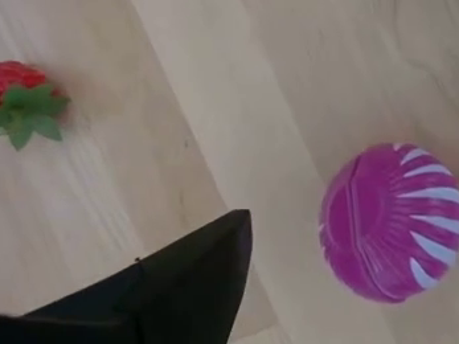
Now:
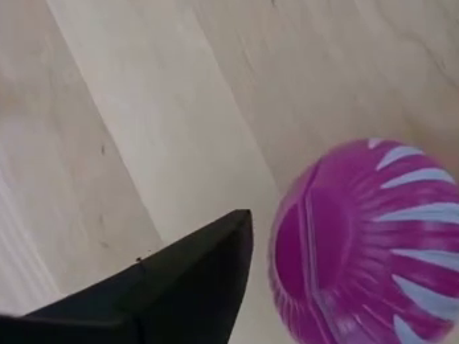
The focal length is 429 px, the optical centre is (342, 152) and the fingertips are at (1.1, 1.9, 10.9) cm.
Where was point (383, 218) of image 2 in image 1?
[404, 195]
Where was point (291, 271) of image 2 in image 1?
[341, 229]
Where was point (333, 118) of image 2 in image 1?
[361, 122]
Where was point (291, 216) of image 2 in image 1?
[341, 192]
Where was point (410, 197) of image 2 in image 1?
[422, 183]
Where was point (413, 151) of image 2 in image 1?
[423, 152]
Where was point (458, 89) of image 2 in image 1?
[454, 106]
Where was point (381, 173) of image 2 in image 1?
[403, 167]
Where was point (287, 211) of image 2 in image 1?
[338, 188]
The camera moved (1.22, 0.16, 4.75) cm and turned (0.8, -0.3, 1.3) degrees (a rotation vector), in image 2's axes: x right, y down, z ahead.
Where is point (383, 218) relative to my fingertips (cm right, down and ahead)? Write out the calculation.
In image 1: (404, 195)
Lens distortion: small
Without the rotation = (404, 195) rotated by (-0.8, 0.3, -1.3) degrees = (407, 200)
Parallax in x = 407 - 383 = 24 px
Pixels from centre = 407 - 342 = 65 px
Depth = (focal length * move right - pixels from centre * move ahead) / parallax = (429 * 1.22 - 65 * 4.75) / 24 = (523.38 - 308.75) / 24 = 214.63 / 24 = 8.9 cm
Right of the camera = (x - centre x) * depth / focal length = (383 - 342) * 8.9 / 429 = 0.9 cm
Down from the camera = (y - centre y) * depth / focal length = (218 - 152) * 8.9 / 429 = 1.4 cm
From the fingertips = (right, down, depth) - fingertips = (0.9, 1.4, 8.9) - (1.1, 1.9, 10.9) = (-0.2, -0.5, -2.0) cm
Between the fingers? maybe
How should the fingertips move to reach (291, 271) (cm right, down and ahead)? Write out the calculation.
In image 1: (341, 229)
Lens distortion: small
Without the rotation = (341, 229) rotated by (-0.8, 0.3, -1.3) degrees = (345, 235)
Parallax in x = 345 - 291 = 54 px
Pixels from centre = 345 - 342 = 3 px
Depth = (focal length * move right - pixels from centre * move ahead) / parallax = (429 * 1.22 - 3 * 4.75) / 54 = (523.38 - 14.25) / 54 = 509.13 / 54 = 9.4 cm
Right of the camera = (x - centre x) * depth / focal length = (291 - 342) * 9.4 / 429 = -1.1 cm
Down from the camera = (y - centre y) * depth / focal length = (271 - 152) * 9.4 / 429 = 2.6 cm
From the fingertips = (right, down, depth) - fingertips = (-1.1, 2.6, 9.4) - (1.1, 1.9, 10.9) = (-2.2, 0.7, -1.5) cm
Between the fingers? maybe
